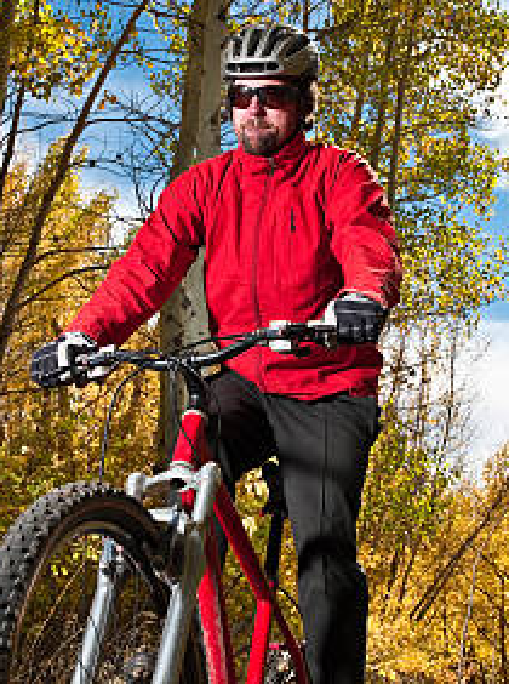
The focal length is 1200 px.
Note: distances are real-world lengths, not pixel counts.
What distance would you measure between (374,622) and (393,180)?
277 inches

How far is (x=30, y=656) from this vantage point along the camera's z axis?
4.57m

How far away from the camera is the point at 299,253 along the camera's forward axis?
3380mm

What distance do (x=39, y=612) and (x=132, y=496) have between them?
1.96 m

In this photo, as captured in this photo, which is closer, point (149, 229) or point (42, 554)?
point (42, 554)

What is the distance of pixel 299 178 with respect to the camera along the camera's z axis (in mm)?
3395

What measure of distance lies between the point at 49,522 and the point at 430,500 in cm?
986

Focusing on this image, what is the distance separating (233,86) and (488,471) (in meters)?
23.3

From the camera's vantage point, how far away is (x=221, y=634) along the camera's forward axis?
10.0ft

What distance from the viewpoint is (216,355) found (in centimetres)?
295

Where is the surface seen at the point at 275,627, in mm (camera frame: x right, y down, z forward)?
(66, 901, 3821)

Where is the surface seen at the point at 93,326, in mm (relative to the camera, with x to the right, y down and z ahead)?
(-429, -43, 3237)

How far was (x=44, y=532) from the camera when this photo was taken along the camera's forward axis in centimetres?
238

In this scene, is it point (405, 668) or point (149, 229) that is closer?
point (149, 229)

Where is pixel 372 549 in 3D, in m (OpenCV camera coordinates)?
(1.29, 2.27, 13.17)

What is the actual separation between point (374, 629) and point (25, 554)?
7954mm

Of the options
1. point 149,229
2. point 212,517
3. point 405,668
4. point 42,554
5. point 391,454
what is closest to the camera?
point 42,554

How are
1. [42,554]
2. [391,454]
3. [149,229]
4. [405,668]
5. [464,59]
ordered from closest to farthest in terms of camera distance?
[42,554]
[149,229]
[405,668]
[391,454]
[464,59]

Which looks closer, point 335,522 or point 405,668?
point 335,522

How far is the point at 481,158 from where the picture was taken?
679 inches

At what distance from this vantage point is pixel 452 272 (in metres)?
17.2

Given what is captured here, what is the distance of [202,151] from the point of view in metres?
7.68

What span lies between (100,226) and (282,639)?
17615 mm
